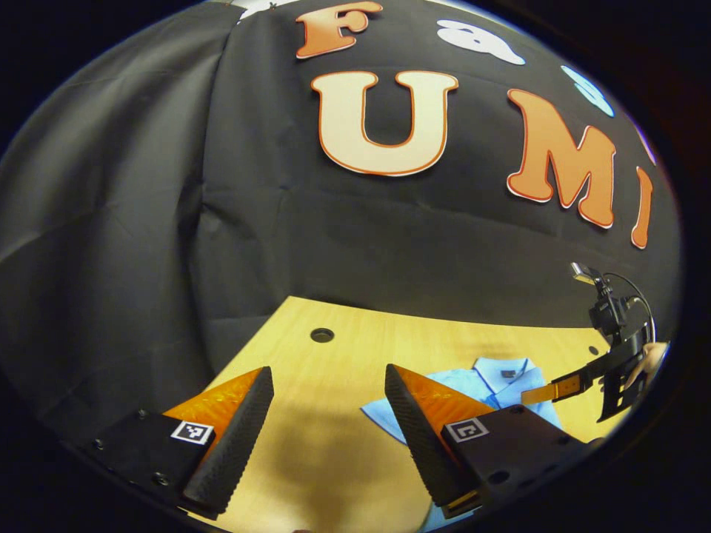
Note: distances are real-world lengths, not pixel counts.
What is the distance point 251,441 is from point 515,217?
0.59 m

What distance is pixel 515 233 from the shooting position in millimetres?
455

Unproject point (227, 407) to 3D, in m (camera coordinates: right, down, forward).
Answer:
(-0.059, 0.077, 0.082)

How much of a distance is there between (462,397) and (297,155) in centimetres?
60.9

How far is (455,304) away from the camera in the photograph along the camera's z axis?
575 mm

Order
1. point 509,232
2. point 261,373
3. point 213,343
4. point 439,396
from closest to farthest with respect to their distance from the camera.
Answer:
point 439,396 < point 261,373 < point 509,232 < point 213,343

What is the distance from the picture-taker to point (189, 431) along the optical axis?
0.05 m

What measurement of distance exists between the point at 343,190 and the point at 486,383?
589 millimetres

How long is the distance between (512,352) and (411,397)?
0.57 metres

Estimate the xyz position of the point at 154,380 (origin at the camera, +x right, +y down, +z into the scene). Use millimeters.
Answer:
(-534, 354, 394)

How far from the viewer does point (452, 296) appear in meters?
0.57

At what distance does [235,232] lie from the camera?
1.831 feet

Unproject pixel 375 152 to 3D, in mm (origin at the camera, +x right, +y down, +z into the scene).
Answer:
(52, -284, 469)

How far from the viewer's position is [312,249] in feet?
1.97

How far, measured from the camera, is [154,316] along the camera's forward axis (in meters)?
0.40

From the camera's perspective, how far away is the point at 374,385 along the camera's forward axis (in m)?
0.40

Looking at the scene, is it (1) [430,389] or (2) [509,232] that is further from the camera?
(2) [509,232]

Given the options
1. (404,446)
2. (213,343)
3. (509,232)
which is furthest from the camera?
(213,343)

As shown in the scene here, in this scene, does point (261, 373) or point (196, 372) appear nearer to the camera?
point (261, 373)

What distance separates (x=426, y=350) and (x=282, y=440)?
376 millimetres

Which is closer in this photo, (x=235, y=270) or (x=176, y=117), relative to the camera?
(x=176, y=117)

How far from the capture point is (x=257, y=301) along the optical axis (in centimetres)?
64.7

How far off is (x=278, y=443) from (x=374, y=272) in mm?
475
